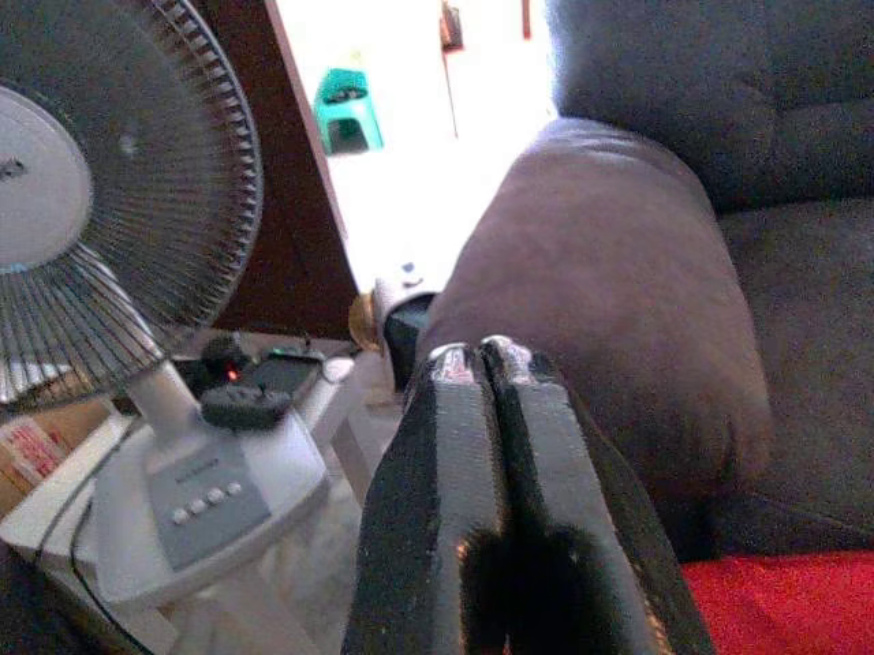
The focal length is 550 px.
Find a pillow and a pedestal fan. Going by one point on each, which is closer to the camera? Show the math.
Pillow: pixel (596, 262), depth ≈ 43.9 cm
Pedestal fan: pixel (131, 164), depth ≈ 39.2 cm
Depths: 39.2 < 43.9
Answer: pedestal fan
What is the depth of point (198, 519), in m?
0.52
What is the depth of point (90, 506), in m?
0.62
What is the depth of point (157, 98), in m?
0.39
